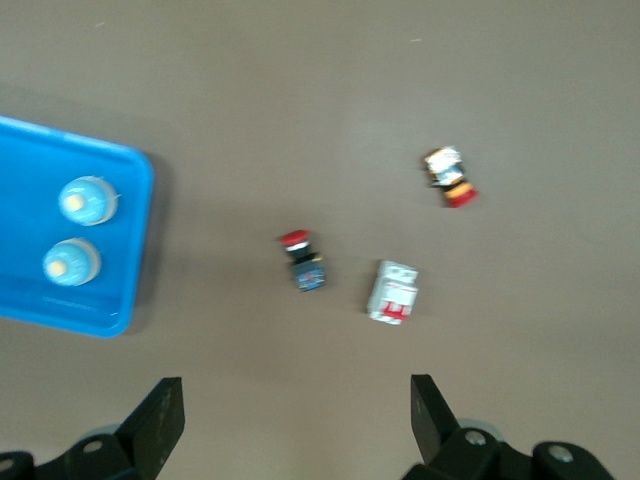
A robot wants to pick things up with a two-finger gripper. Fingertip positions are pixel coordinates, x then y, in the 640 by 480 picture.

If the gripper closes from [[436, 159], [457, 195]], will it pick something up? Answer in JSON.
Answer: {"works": false, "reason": "too_narrow"}

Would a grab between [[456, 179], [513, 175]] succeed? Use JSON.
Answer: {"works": false, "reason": "finger_hits_object"}

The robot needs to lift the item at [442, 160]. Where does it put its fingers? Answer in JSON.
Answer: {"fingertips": [[428, 187], [466, 167]]}

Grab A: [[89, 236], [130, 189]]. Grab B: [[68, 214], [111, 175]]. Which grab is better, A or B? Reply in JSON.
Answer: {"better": "B", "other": "slips"}

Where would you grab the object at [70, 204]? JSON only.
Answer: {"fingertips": [[87, 169], [100, 230]]}

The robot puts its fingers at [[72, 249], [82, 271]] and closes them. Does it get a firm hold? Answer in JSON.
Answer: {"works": false, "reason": "too_narrow"}

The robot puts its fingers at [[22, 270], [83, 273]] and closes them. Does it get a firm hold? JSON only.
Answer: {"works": false, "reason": "finger_hits_object"}

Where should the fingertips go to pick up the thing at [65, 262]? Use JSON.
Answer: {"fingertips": [[64, 232], [90, 287]]}

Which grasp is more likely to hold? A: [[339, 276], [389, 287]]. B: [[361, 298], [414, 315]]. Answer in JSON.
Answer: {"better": "B", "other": "finger_hits_object"}

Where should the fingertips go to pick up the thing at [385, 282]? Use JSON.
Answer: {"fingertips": [[370, 290], [414, 298]]}

